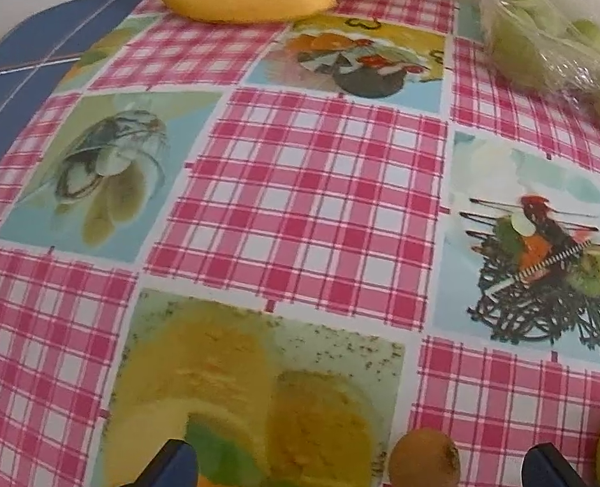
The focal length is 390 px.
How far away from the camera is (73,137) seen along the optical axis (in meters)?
0.22

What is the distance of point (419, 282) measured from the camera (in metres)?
0.16

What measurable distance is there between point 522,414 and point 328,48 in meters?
0.24

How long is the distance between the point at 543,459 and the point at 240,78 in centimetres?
24.2

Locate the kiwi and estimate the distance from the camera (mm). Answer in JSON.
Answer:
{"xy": [425, 466], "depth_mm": 103}

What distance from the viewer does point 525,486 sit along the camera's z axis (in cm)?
8.4

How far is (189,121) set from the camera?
211mm

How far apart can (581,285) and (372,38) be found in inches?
8.44

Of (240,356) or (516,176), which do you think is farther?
(516,176)

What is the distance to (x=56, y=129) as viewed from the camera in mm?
226

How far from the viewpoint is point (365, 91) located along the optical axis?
0.22 m

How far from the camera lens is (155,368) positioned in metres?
0.14

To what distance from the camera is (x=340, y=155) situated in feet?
0.63

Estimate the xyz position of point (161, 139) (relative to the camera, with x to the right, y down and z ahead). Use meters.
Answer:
(-0.078, -0.061, 0.206)

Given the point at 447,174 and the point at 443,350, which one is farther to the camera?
the point at 447,174

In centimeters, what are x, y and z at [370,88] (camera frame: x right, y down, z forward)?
(3.8, -9.3, 21.8)

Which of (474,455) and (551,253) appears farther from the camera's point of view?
(551,253)

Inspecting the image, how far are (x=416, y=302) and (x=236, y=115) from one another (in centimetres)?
14.0
